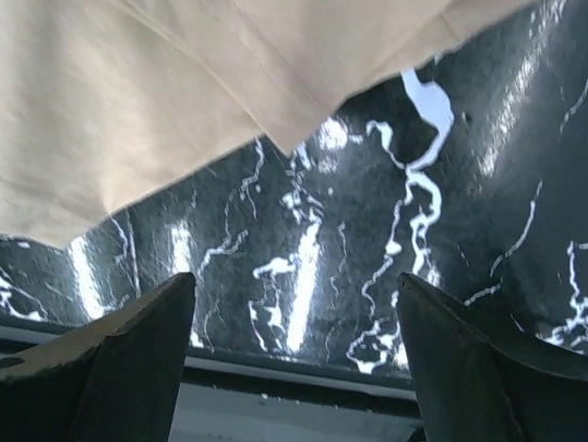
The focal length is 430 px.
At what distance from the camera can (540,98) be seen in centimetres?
15.3

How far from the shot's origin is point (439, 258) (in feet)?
0.665

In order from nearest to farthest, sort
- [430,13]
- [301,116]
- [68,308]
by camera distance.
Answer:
[430,13] < [301,116] < [68,308]

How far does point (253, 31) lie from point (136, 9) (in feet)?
0.124

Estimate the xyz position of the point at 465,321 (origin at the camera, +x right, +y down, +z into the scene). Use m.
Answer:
(0.039, 0.023, 0.096)

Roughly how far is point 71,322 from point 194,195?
5.35 inches

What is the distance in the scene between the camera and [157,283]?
232mm

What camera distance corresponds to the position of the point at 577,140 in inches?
6.34

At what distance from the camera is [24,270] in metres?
0.236

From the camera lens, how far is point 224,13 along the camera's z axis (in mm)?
142

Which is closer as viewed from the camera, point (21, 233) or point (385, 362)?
point (21, 233)

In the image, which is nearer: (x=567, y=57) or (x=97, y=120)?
(x=567, y=57)

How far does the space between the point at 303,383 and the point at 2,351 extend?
0.675ft

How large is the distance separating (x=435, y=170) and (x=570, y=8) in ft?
0.225

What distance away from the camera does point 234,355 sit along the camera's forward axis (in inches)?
10.49

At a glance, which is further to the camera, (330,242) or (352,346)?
(352,346)

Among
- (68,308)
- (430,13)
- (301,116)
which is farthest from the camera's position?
(68,308)

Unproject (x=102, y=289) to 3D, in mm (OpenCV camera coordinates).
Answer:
(-108, 39, 240)

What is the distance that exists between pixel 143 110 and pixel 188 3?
4.7cm

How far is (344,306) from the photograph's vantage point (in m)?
0.228

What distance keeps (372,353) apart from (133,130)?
178mm

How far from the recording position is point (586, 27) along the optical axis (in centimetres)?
13.8

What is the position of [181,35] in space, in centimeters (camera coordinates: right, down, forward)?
(-3.9, -6.4, 14.7)
